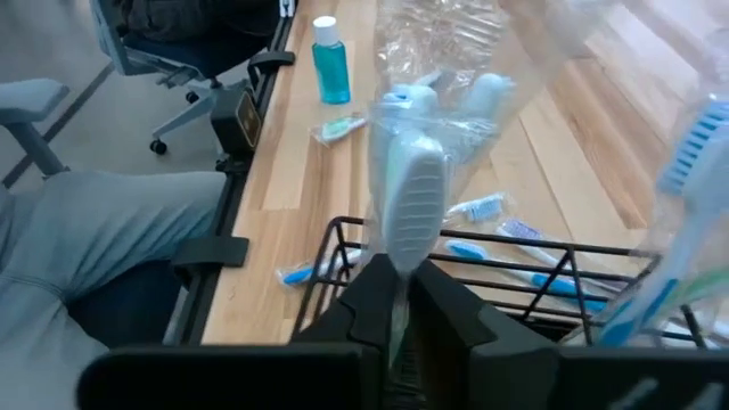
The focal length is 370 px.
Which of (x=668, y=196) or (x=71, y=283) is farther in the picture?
(x=71, y=283)

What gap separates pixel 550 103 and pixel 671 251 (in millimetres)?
332

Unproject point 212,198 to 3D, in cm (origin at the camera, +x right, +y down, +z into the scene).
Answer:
(-28.6, -1.5, 69.5)

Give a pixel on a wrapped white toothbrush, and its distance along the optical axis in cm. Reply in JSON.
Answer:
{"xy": [416, 195], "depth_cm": 8.4}

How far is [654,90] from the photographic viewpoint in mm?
405

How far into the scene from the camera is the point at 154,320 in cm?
62.2

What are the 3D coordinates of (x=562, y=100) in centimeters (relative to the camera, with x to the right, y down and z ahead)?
(21.6, -11.6, 40.3)

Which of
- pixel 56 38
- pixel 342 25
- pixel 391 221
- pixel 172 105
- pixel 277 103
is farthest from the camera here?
pixel 56 38

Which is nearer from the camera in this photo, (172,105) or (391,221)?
(391,221)

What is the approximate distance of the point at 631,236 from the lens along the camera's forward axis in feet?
0.93

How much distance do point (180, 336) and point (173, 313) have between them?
17.90 inches

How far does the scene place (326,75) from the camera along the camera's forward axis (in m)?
0.40

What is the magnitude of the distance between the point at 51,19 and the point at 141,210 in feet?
11.04

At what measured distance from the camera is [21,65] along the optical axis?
2422mm

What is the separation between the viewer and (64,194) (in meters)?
0.63

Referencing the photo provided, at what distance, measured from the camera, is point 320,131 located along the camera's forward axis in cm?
37.7

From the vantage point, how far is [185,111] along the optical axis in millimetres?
1748

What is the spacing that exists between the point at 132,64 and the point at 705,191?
166.6cm
